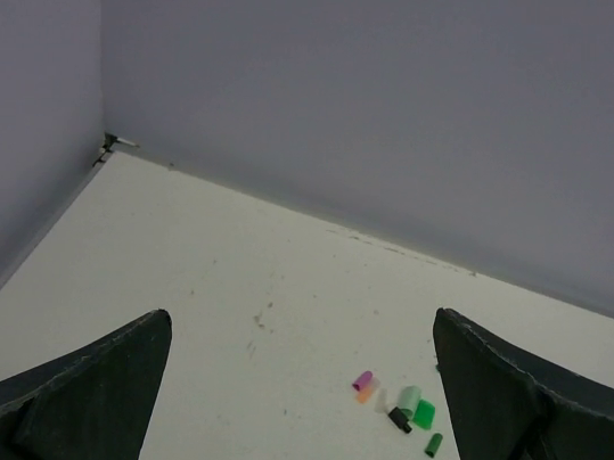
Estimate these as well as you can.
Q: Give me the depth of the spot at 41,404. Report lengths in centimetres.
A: The spot at 41,404 sits about 8.1 centimetres away.
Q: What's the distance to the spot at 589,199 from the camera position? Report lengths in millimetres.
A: It's 701 millimetres away.
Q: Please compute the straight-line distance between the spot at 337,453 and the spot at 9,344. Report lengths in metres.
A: It's about 0.382 metres.
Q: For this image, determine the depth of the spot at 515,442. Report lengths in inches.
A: The spot at 515,442 sits about 3.4 inches away.
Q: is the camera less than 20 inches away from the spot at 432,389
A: no
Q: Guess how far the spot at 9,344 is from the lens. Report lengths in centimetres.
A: Depth: 48.9 centimetres.
